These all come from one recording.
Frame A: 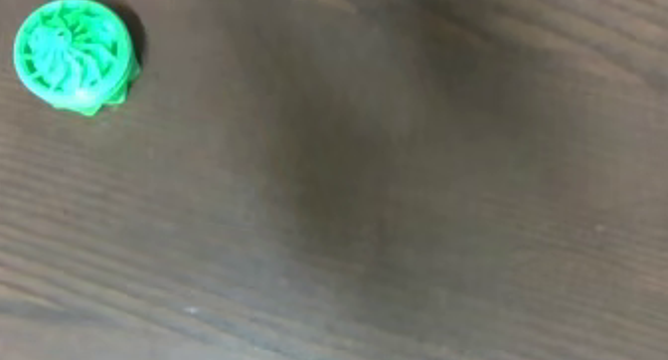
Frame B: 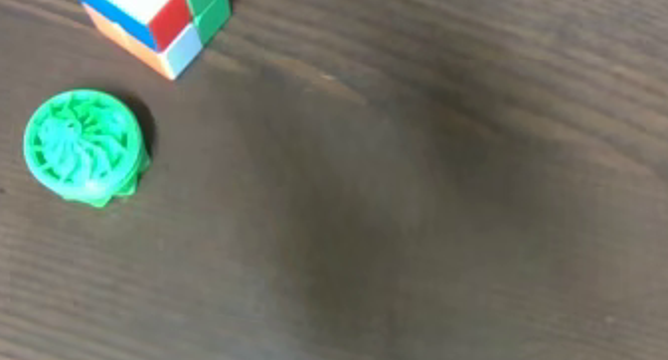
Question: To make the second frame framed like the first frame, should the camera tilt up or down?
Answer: Down

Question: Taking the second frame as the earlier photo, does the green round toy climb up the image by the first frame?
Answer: Yes

